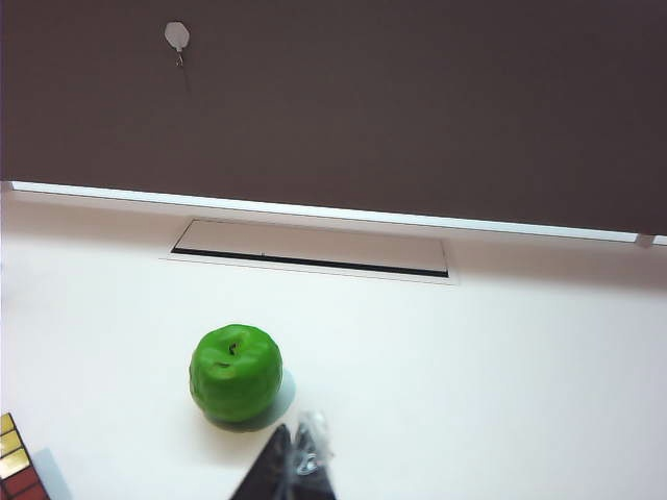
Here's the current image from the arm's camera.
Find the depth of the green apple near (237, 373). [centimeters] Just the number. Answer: 38.0
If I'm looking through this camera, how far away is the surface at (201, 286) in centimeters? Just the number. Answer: 57.7
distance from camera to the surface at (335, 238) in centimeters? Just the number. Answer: 69.1
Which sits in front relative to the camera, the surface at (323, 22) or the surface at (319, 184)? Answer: surface at (323, 22)
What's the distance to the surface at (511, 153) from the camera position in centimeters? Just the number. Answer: 66.1
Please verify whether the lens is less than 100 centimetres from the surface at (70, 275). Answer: Yes.
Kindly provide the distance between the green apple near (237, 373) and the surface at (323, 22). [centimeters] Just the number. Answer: 43.4
